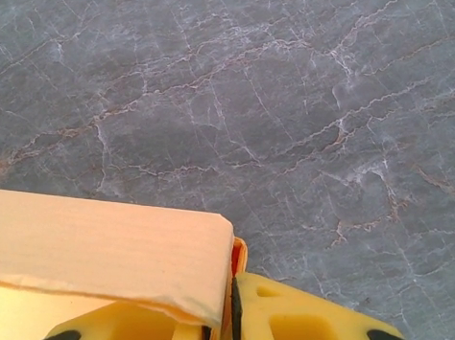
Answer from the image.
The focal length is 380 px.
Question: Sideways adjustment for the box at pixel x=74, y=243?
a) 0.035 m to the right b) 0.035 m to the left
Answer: b

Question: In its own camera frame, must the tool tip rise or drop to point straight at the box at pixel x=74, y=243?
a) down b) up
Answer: b

